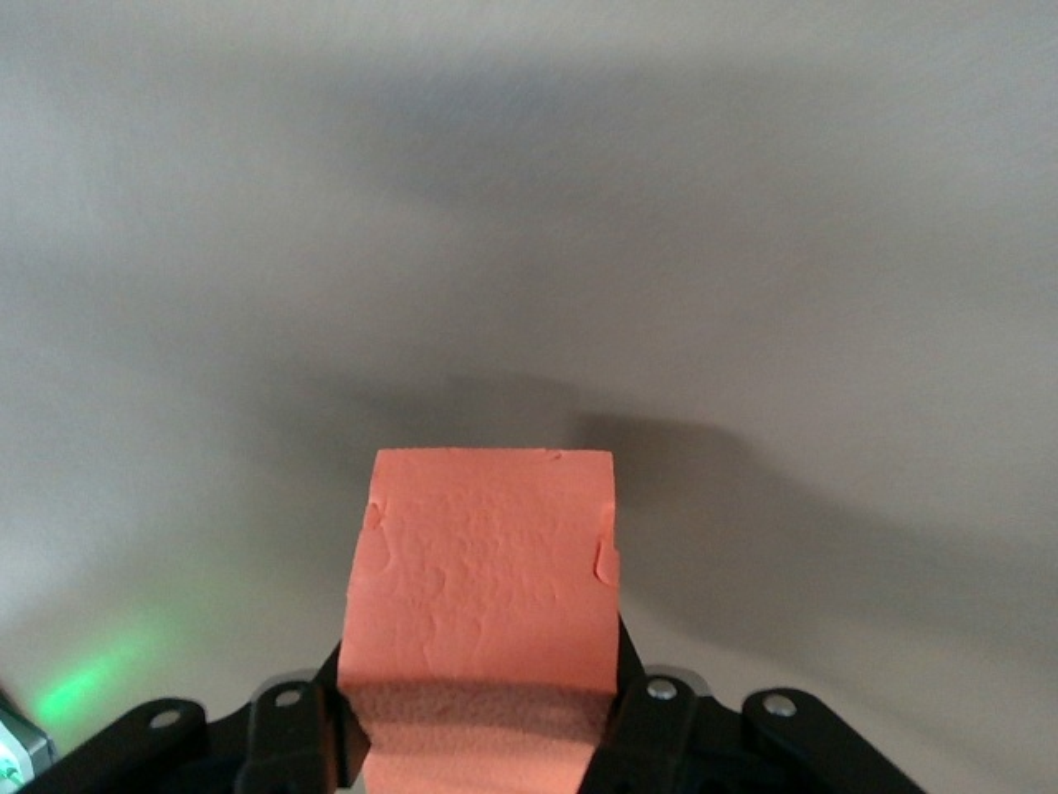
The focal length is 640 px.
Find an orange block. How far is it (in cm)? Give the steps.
Position in the image: (480, 660)
Endpoints: (346, 620), (617, 623)
Apparent span = √((617 - 346)² + (623 - 620)²) = 271 px
Real span ≈ 5.1 cm
Distance = focal length × real span / apparent span = 640 × 5.1 / 271 = 12.0 cm
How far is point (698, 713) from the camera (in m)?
0.115
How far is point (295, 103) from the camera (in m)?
0.202
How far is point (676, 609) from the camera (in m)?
0.217
